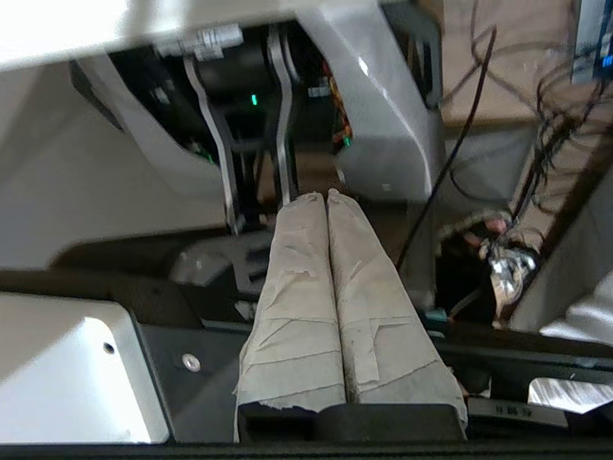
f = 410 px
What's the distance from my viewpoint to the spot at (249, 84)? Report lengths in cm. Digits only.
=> 63.5
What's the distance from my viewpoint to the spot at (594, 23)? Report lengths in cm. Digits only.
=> 63.5
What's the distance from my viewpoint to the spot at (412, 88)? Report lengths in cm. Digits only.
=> 56.0
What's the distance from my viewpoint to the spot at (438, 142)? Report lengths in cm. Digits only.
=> 67.3
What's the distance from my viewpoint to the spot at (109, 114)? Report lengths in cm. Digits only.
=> 74.2
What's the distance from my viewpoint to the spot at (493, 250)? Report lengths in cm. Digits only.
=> 123.5
